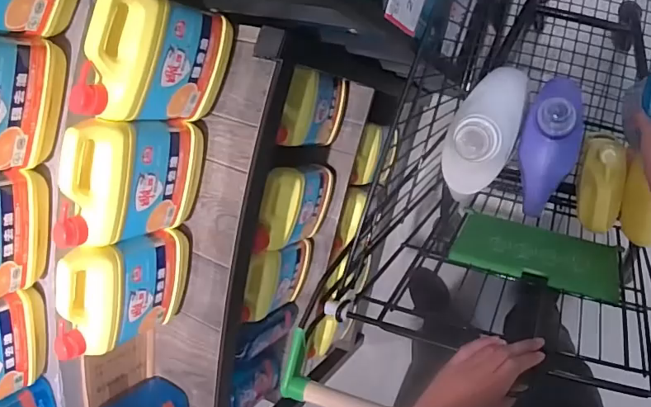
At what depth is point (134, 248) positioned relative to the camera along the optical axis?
2.017ft

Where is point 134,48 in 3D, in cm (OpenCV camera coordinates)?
(-21.4, -16.8, 50.9)

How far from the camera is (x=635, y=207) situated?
0.714 meters

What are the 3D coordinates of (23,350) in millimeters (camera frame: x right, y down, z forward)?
(-406, 173, 558)

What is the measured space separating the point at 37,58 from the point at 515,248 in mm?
673

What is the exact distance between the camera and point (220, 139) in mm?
686

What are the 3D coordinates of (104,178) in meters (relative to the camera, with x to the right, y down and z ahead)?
(-0.255, -0.033, 0.542)

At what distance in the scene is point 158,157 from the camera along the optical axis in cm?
60.0

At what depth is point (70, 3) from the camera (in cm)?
50.7

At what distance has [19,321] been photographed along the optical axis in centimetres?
54.9

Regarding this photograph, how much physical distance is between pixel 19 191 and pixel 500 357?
0.569 m

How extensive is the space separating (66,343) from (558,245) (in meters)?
0.686

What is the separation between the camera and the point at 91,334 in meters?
0.581

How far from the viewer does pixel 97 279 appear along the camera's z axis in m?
0.567

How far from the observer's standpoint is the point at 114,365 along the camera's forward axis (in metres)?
0.711
